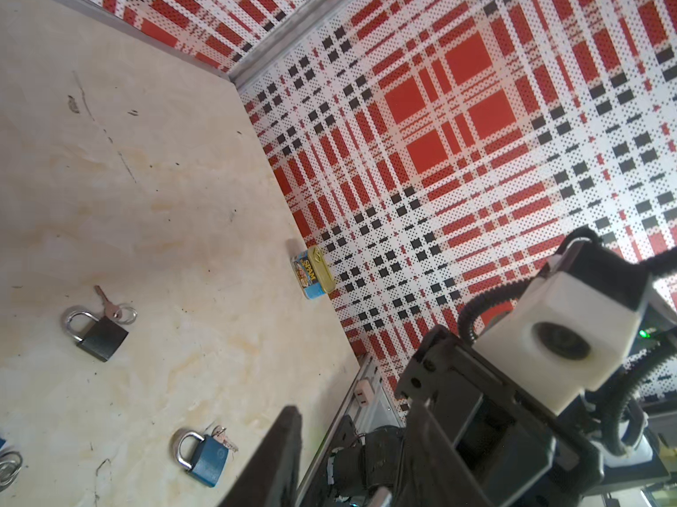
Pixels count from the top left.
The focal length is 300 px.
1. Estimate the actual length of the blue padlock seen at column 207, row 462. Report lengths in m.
Estimated 0.059m.
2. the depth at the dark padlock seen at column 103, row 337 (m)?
It's about 0.290m away.
